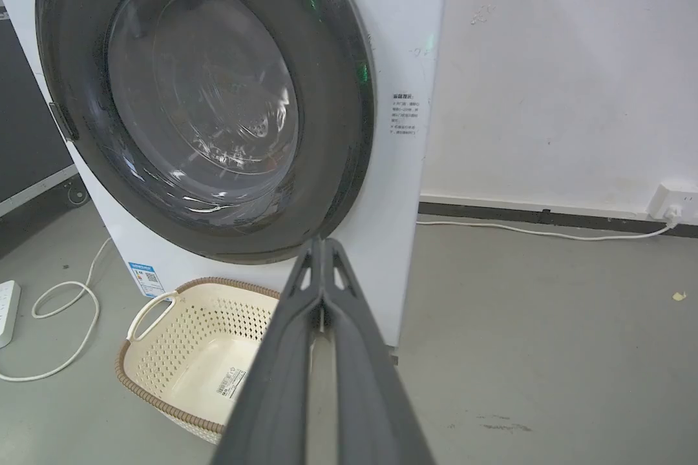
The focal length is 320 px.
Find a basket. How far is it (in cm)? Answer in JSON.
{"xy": [182, 363], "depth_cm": 62.9}
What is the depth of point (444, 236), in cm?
93.7
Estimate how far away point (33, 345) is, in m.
0.71
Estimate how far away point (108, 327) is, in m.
0.74
